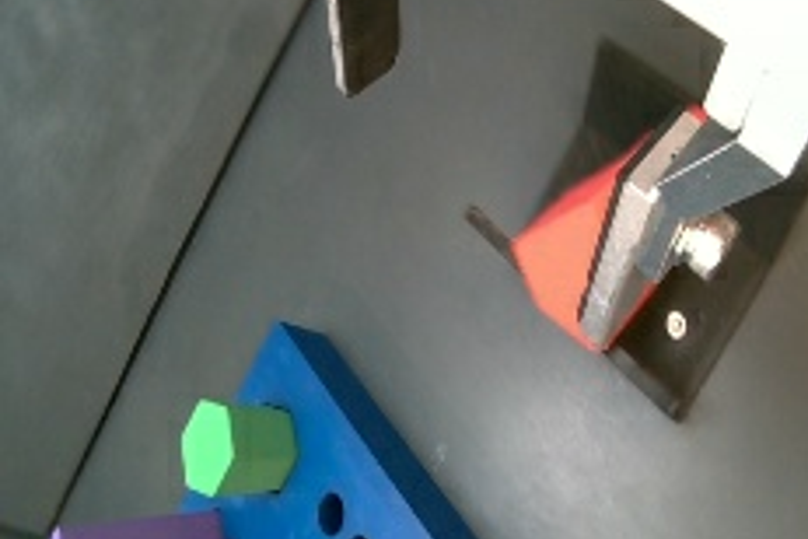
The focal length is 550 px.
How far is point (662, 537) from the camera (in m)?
0.284
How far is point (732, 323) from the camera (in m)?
0.279
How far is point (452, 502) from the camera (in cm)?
33.7
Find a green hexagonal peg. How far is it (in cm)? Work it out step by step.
Pixel: (229, 449)
Edges: (183, 448), (295, 448)
Apparent size = 295 - 183 = 112 px
Physical size: about 6.2 cm
Distance = focal length * physical size / apparent size = 550 * 6.2 / 112 = 30.4 cm
